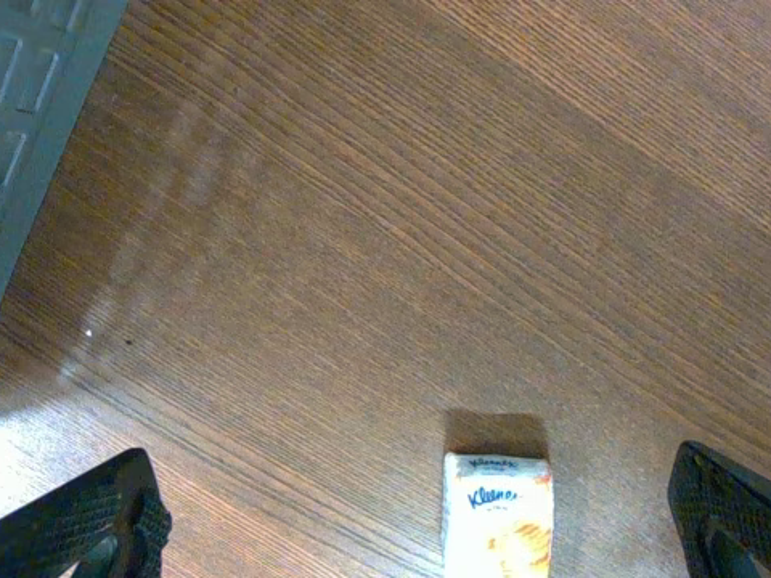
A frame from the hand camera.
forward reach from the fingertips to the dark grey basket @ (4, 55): 14.3 centimetres
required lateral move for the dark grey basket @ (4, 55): left
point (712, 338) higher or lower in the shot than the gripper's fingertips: higher
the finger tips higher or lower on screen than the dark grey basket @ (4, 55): lower
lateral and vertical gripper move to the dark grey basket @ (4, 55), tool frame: left 15.6 centimetres, then up 6.6 centimetres
